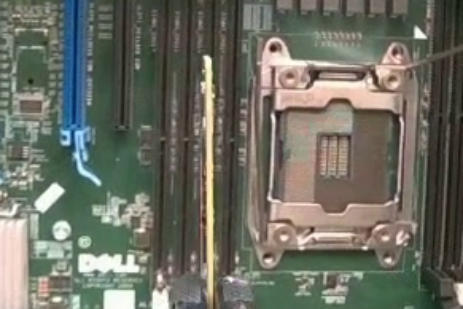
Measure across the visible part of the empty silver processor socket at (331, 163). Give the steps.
True size ~ 8.3 cm
Opposite edges: (331, 249), (333, 63)
Size in pixels = sqrt((333 - 331)**2 + (249 - 63)**2) = 186 px
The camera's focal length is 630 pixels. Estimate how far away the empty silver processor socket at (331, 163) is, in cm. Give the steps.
Depth = focal length * true size / size in pixels = 630 * 8.3 / 186 = 28.1 cm
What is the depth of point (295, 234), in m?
0.278
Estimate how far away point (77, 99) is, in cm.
26.5
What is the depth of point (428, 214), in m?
0.285
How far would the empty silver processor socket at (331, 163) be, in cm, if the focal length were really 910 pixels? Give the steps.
Depth = focal length * true size / size in pixels = 910 * 8.3 / 186 = 40.6 cm
